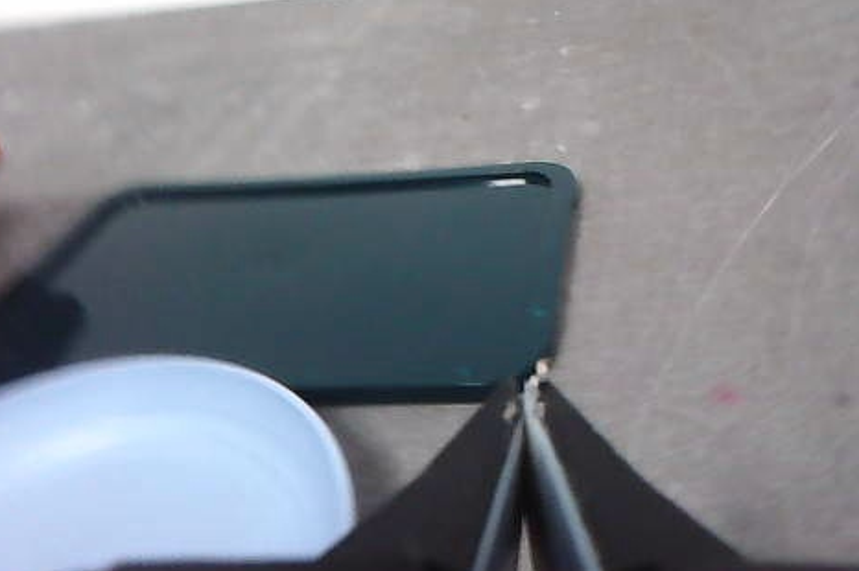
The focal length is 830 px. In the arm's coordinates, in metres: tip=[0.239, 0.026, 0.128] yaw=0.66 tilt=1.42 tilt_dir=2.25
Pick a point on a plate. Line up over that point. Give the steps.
Plate: at (126, 485)
Going straight down, the gripper lands: below the picture
Error right in the picture ≈ -0.159 m
Error up in the picture ≈ 0.120 m
Picture right, in the arm's axes = (cos(yaw), sin(yaw)) = (cos(0.66), sin(0.66)) = (0.790, 0.613)
Picture up, in the arm's axes = (-sin(yaw), cos(yaw)) = (-0.613, 0.790)
Move = error right × picture right + error up × picture up = -0.159 × (0.790, 0.613) + 0.120 × (-0.613, 0.790) = (-0.199, -0.003) m
New position = tip + move = (0.239, 0.026) + (-0.199, -0.003) = (0.040, 0.023) m
Length of the move = √((-0.199)² + (-0.003)²) = 0.199 m
Lined up to begin with (within 0.02 m)? 0.199 ≥ 0.02, so no
